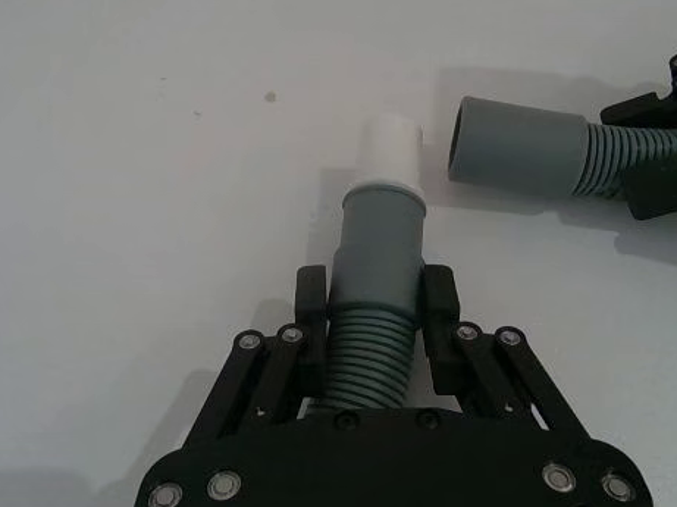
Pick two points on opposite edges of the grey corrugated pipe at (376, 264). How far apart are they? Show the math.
True size ~ 2.3 cm
Edges: (334, 260), (419, 270)
Size in the image = sqrt((419 - 334)**2 + (270 - 260)**2) = 86 px
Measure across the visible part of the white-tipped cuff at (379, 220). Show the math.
True size ~ 2.2 cm
Edges: (344, 216), (422, 225)
Size in the image = sqrt((422 - 344)**2 + (225 - 216)**2) = 79 px
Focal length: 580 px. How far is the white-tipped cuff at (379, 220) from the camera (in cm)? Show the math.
Depth = focal length * true size / size in the image = 580 * 2.2 / 79 = 16.2 cm
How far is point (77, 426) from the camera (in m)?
0.157
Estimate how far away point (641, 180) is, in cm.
16.0
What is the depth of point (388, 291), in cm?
14.7
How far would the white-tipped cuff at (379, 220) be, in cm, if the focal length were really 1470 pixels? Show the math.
Depth = focal length * true size / size in the image = 1470 * 2.2 / 79 = 40.9 cm
